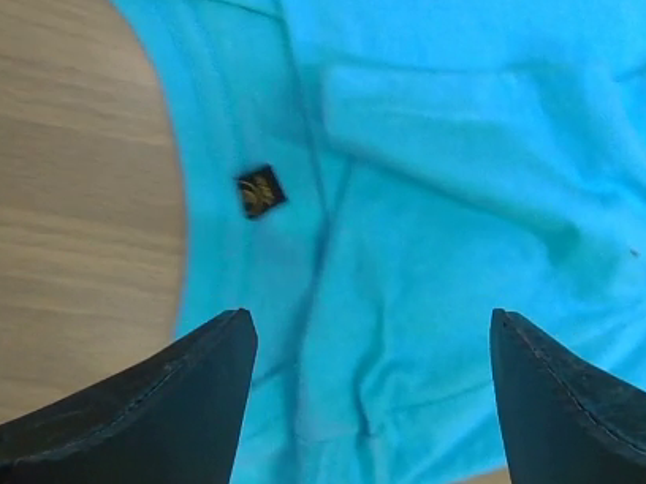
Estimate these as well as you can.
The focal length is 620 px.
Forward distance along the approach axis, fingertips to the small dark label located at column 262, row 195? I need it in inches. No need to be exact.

3in

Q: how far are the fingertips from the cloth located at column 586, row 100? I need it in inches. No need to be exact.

5in

